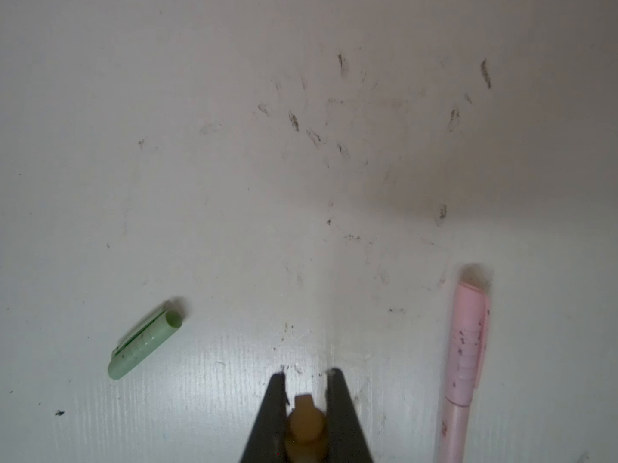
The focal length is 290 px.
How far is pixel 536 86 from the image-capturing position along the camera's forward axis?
14.6cm

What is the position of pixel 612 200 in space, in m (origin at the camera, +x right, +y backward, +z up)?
(0.148, -0.145, 0.014)

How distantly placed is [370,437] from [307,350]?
0.060 metres

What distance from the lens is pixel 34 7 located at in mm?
180

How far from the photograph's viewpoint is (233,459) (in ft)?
0.617

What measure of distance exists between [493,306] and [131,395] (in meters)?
0.232

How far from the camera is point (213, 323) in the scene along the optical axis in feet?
0.594

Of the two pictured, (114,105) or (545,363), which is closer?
(545,363)

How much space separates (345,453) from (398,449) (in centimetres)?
13.5

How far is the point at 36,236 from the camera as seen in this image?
194mm

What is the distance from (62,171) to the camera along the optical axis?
0.612ft

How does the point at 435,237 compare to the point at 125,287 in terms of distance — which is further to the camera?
the point at 125,287

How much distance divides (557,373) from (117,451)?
278 mm

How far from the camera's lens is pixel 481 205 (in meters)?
0.154

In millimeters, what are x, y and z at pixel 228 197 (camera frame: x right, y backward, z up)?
(-49, -172, 19)

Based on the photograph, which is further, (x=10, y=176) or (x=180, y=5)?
(x=10, y=176)

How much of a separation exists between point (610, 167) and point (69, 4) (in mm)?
318

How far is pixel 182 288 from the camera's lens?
0.182m

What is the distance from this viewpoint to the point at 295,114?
163 mm

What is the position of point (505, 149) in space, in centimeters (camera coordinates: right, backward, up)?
(9.9, -15.0, 3.9)

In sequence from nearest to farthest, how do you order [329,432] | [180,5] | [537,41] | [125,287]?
[329,432] < [537,41] < [180,5] < [125,287]

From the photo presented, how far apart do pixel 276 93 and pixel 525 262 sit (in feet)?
0.517

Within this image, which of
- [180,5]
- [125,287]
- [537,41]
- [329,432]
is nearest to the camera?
[329,432]
